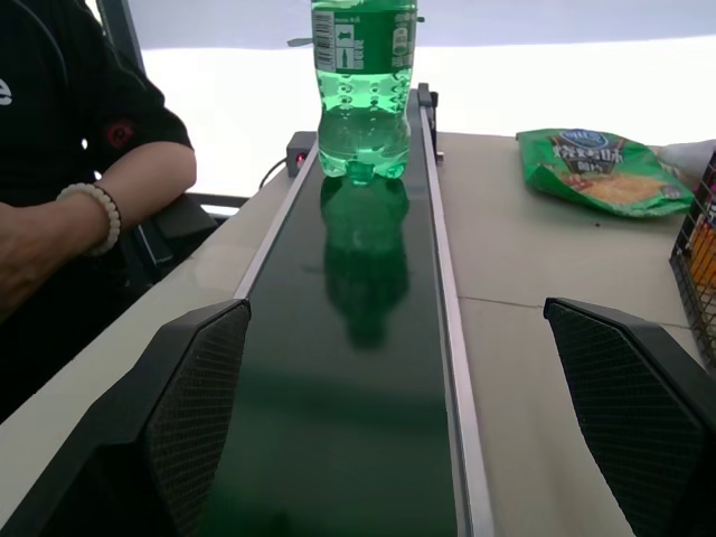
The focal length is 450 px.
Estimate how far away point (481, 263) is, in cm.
32.5
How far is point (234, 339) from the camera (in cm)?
9.3
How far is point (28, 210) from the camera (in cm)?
38.9
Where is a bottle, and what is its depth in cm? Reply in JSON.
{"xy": [364, 38], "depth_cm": 26.0}
